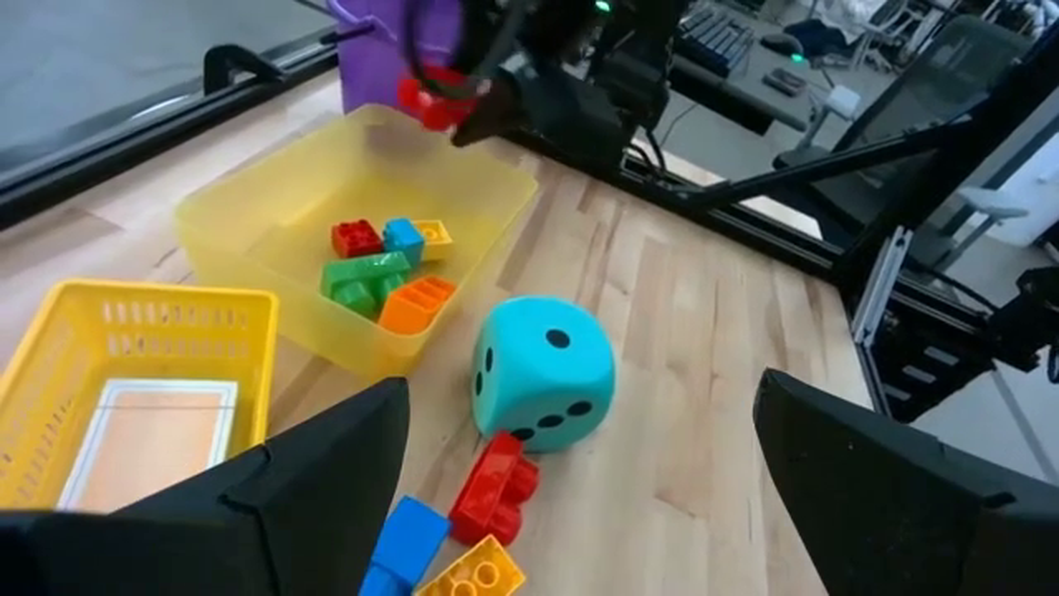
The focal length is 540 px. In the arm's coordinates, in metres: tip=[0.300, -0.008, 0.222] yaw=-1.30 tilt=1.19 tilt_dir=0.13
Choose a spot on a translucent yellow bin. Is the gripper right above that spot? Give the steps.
Translucent yellow bin: at (283, 216)
Where the gripper would land: below the image
Gap right in the image ~ -0.162 m
Gap up in the image ~ 0.324 m
Image right, in the arm's axes = (cos(yaw), sin(yaw)) = (cos(-1.30), sin(-1.30)) = (0.267, -0.964)
Image up, in the arm's axes = (-sin(yaw), cos(yaw)) = (0.964, 0.267)
Move = gap right * image right + gap up * image up = -0.162 * (0.267, -0.964) + 0.324 * (0.964, 0.267) = (0.269, 0.243) m
New position = tip + move = (0.300, -0.008) + (0.269, 0.243) = (0.569, 0.235) m
Length of the move = sqrt(0.269**2 + 0.243**2) = 0.363 m
Lined up (within 0.02 m)? 0.363 >= 0.02, so no
